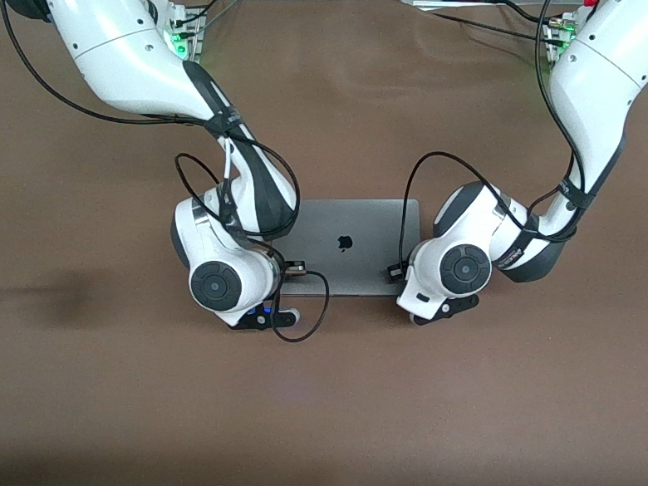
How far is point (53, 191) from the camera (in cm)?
116.6
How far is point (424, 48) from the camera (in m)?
1.252
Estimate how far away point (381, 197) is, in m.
1.155
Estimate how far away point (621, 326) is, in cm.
107.1
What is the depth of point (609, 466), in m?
0.989
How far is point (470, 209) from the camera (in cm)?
75.8
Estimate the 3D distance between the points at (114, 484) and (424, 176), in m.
0.852
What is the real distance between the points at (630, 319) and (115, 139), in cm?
116.2
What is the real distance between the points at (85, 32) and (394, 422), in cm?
77.4
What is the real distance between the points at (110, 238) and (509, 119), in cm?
90.3
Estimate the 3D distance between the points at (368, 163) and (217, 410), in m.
0.600
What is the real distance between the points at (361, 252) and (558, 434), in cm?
51.2
